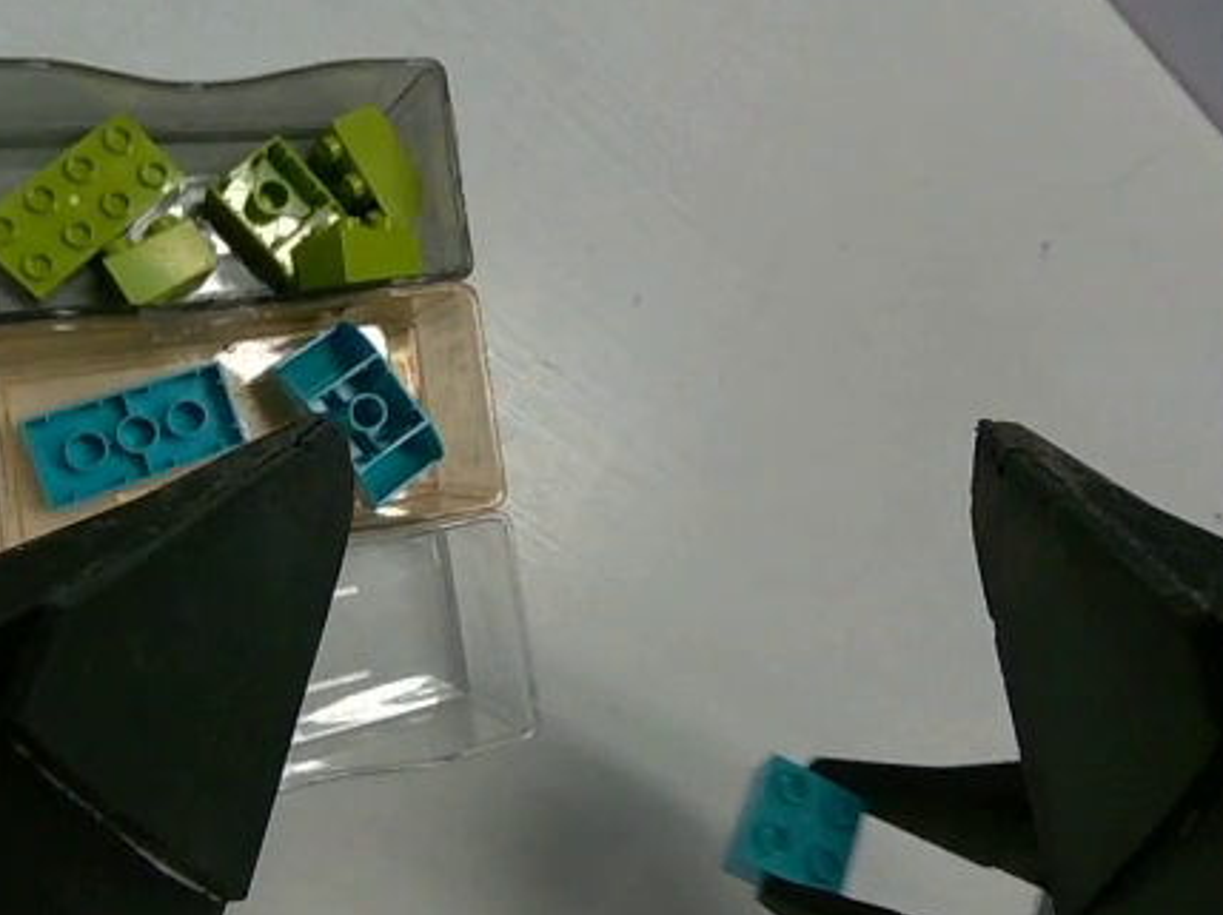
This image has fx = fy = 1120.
If the cyan block @ x=796, y=822 and the lime green brick @ x=64, y=215 traded places in a tray, with the cyan block @ x=796, y=822 moving to where the lime green brick @ x=64, y=215 is, which way in the image would the cyan block @ x=796, y=822 move, left or right?

left

Suppose the cyan block @ x=796, y=822 is moved to where the lime green brick @ x=64, y=215 now sits. Which way does it go in the image, left or right?

left

